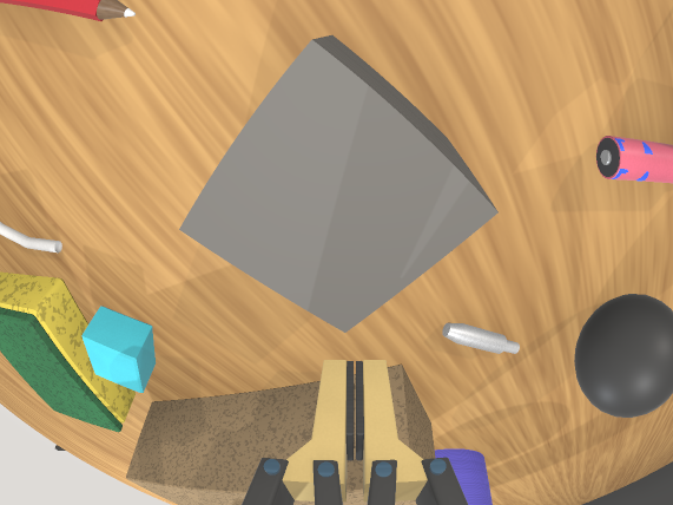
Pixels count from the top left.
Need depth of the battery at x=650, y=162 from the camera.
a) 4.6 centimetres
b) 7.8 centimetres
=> b)
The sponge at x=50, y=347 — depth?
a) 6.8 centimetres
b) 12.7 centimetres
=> b)
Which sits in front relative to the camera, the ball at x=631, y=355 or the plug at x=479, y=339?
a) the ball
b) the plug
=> a)
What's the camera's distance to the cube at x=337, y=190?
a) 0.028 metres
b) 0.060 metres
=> b)
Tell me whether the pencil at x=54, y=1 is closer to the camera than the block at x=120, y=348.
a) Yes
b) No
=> a)
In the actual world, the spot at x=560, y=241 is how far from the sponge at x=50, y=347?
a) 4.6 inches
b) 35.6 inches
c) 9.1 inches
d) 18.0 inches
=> c)
